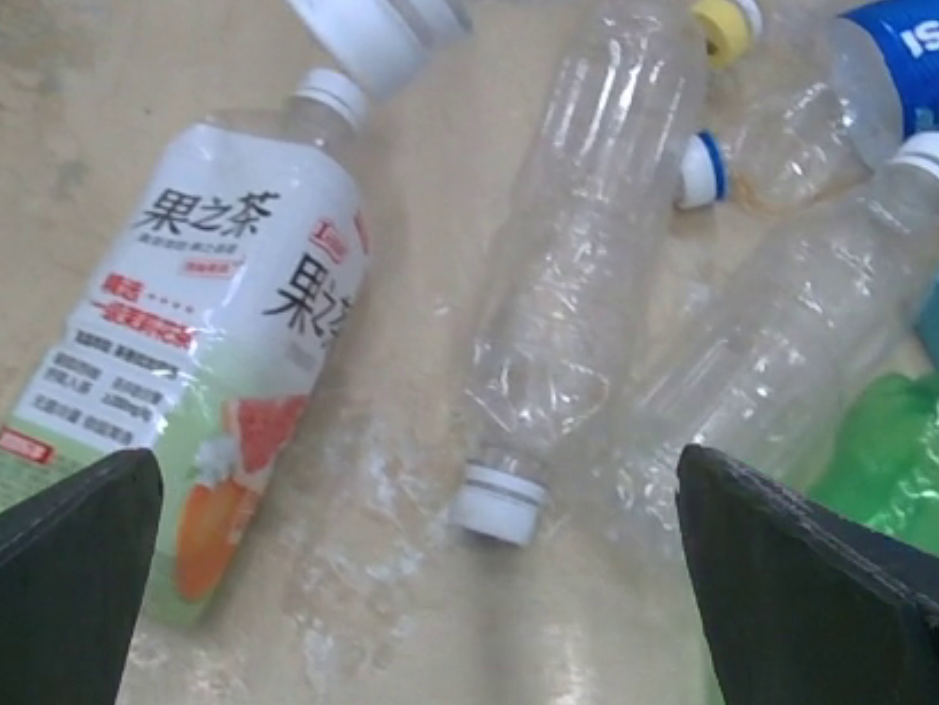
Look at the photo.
If the gripper drifted off the yellow cap at (724, 17) and ended up over the bottle at (210, 315), which way did it drift, left or right? Return JSON. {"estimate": "left"}
If a text caption were centered exactly between the bottle at (210, 315) and the yellow cap at (724, 17), on which side of the caption would the bottle at (210, 315) be: right or left? Return JSON. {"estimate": "left"}
